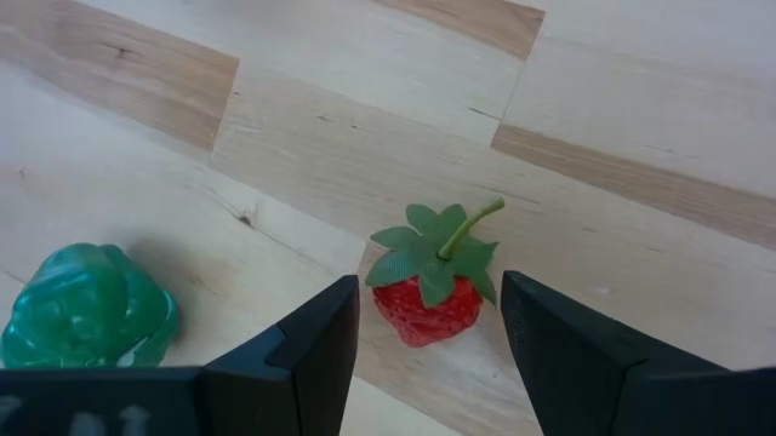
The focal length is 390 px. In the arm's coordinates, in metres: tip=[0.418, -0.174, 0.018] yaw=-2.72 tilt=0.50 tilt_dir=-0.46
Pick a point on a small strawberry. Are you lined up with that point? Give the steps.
Small strawberry: at (429, 282)
Going straight down, the gripper lands at: (428, 290)
Offset right in the image ≈ 0.002 m
Offset up in the image ≈ 0.004 m
Image right, in the arm's axes = (cos(yaw), sin(yaw)) = (cos(-2.72), sin(-2.72)) = (-0.912, -0.409)
Image up, in the arm's axes = (-sin(yaw), cos(yaw)) = (0.409, -0.912)
Move = offset right × image right + offset up × image up = 0.002 × (-0.912, -0.409) + 0.004 × (0.409, -0.912) = (0.000, -0.004) m
New position = tip + move = (0.418, -0.174) + (0.000, -0.004) = (0.418, -0.178) m
Distance to move = √(0.000² + (-0.004)²) = 0.004 m
Lined up (within 0.02 m)? 0.004 < 0.02, so yes
